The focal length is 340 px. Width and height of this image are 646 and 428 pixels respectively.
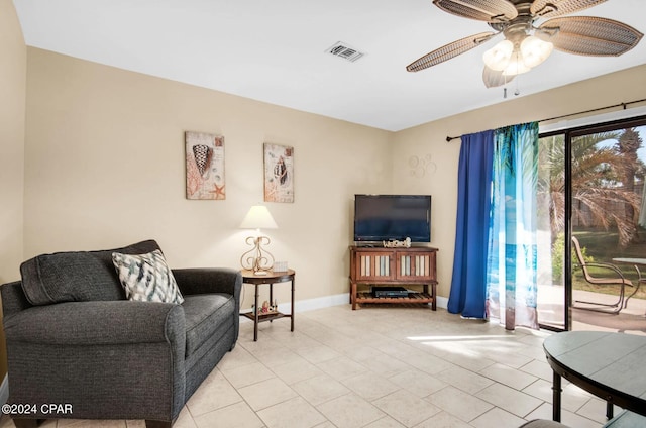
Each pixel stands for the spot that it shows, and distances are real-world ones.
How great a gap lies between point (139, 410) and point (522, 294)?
137 inches

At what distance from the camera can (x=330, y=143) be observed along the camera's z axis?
4.43 m

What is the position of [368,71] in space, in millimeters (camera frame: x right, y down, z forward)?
(408, -1267, 2998)

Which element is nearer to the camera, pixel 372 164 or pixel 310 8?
pixel 310 8

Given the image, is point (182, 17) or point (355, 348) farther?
point (355, 348)

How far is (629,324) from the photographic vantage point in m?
3.19

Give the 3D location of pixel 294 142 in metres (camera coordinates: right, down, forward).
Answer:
(-0.35, -0.86, 4.09)

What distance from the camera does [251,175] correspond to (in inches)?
147

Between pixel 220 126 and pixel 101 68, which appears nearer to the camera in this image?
pixel 101 68

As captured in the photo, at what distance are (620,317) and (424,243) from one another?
2109 mm

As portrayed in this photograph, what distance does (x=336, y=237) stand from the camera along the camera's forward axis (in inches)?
177

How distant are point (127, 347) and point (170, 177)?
6.11 ft

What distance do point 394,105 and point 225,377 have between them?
3.22 metres

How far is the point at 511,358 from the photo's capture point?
280cm

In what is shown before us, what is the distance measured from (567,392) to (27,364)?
3209 mm

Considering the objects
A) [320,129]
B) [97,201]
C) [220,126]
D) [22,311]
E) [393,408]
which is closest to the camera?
[22,311]

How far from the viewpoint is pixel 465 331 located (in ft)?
11.3

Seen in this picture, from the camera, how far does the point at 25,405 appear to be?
1.70 meters

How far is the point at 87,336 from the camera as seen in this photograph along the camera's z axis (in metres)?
1.67

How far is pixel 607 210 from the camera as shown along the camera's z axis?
3.16m

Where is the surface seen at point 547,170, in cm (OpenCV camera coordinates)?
(234, -46, 351)

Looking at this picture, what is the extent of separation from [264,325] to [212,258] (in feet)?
2.97

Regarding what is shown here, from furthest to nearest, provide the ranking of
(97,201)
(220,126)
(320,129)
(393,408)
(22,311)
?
(320,129)
(220,126)
(97,201)
(393,408)
(22,311)
